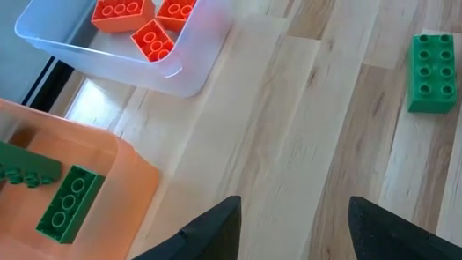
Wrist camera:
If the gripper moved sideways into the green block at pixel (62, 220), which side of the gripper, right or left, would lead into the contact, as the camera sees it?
left
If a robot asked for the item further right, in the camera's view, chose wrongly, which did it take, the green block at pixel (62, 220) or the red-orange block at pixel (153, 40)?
the green block
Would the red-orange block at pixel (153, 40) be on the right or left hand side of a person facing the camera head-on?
right
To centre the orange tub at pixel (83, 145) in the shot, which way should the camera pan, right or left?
left
